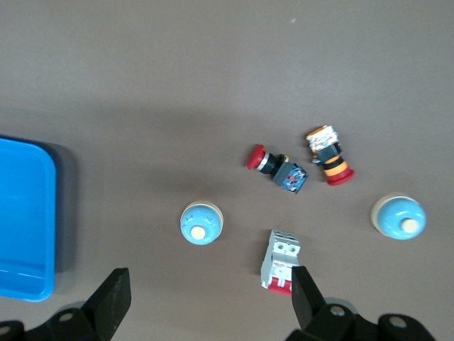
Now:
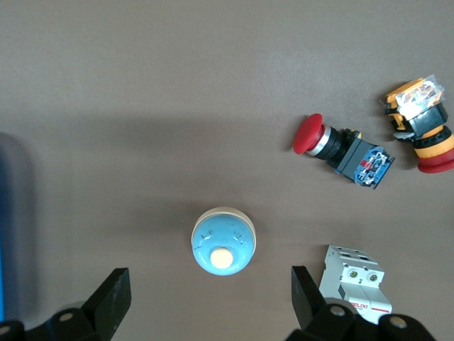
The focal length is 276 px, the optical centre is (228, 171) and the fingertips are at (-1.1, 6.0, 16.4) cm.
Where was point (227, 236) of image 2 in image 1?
[202, 219]
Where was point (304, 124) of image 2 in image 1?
[254, 150]
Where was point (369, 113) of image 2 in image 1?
[297, 144]
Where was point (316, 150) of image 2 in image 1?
[259, 168]
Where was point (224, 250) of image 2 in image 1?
[200, 228]
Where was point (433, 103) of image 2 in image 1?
[331, 142]
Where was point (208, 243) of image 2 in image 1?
[190, 223]
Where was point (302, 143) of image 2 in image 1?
[251, 162]
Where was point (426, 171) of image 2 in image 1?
[330, 184]
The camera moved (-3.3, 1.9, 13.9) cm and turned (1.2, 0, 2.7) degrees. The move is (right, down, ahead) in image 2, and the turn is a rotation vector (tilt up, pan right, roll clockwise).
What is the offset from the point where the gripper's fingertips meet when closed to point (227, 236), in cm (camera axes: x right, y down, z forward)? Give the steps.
Match in image 1: (202, 219)
Lens distortion: small
Corrected for the turn = (202, 219) rotated by (-1.2, 0, -2.7) degrees = (204, 226)
Disparity in x = 204 − 227 = -23 px
Pixels from centre = 204 − 228 = -24 px
Depth = (focal length × move right − pixels from centre × move ahead) / disparity = (276 × (-3.3) − (-24) × 13.9) / (-23) = (-910.8 − (-333.6)) / (-23) = -577.2 / (-23) = 25.1 cm
Right of the camera = (x − centre x) × depth / focal length = (227 − 228) × 25.1 / 276 = -0.1 cm
Down from the camera = (y − centre y) × depth / focal length = (236 − 171) × 25.1 / 276 = 5.9 cm
From the fingertips = (right, down, depth) − fingertips = (-0.1, 5.9, 25.1) − (-1.1, 6.0, 16.4) = (1.0, -0.1, 8.7) cm
Is that point where the fingertips would close? no
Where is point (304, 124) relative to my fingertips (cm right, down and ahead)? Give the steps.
Match in image 1: (254, 150)
Lens distortion: small
Corrected for the turn = (254, 150) rotated by (-1.2, 0, -2.7) degrees = (253, 155)
Disparity in x = 253 − 304 = -51 px
Pixels from centre = 253 − 228 = 25 px
Depth = (focal length × move right − pixels from centre × move ahead) / disparity = (276 × (-3.3) − 25 × 13.9) / (-51) = (-910.8 − 347.5) / (-51) = -1258.3 / (-51) = 24.7 cm
Right of the camera = (x − centre x) × depth / focal length = (304 − 228) × 24.7 / 276 = 6.8 cm
Down from the camera = (y − centre y) × depth / focal length = (124 − 171) × 24.7 / 276 = -4.2 cm
From the fingertips = (right, down, depth) − fingertips = (6.8, -4.2, 24.7) − (-1.1, 6.0, 16.4) = (7.9, -10.2, 8.3) cm
Is that point where the fingertips would close? no
